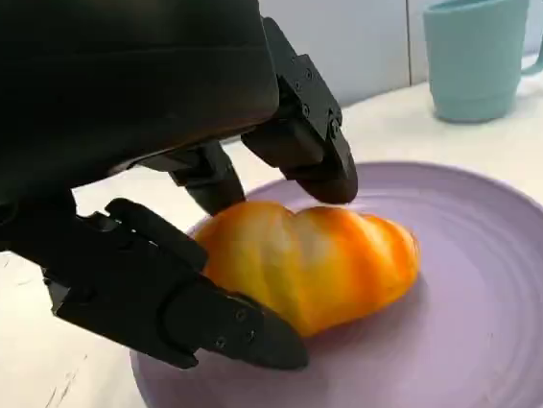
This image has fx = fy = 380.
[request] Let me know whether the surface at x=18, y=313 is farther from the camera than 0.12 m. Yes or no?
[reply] Yes.
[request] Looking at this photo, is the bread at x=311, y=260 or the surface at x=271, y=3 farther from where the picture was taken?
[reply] surface at x=271, y=3
